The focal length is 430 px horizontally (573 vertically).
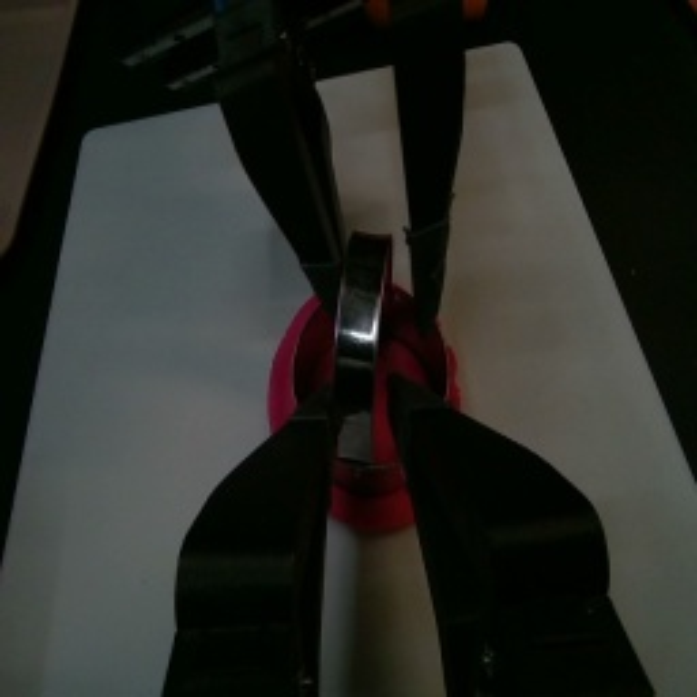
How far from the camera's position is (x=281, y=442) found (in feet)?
0.36

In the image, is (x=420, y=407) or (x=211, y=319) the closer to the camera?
(x=420, y=407)

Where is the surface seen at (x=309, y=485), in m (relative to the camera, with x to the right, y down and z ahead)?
(-0.009, 0.022, 0.092)

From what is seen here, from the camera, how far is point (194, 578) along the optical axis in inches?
2.77

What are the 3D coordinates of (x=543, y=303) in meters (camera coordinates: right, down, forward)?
(0.071, -0.013, 0.156)

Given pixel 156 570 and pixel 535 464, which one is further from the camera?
pixel 156 570

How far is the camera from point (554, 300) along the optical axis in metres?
0.16

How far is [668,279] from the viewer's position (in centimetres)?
16.1

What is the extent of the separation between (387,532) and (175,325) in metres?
0.10

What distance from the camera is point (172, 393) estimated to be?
156mm

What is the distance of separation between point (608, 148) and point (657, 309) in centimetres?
5.9

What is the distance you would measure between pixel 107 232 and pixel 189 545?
146mm

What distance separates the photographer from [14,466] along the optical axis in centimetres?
15.6

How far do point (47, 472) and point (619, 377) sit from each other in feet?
0.66

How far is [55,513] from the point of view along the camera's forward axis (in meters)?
0.14

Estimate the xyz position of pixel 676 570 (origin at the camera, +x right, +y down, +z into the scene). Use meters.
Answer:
(0.099, 0.050, 0.127)

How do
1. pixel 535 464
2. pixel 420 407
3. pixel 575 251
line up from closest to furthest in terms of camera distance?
1. pixel 535 464
2. pixel 420 407
3. pixel 575 251

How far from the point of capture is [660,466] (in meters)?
0.14

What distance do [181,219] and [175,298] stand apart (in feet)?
0.10

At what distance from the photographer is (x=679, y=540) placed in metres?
0.13

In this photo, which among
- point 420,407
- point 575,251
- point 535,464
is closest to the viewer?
point 535,464

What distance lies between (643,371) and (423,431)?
90mm
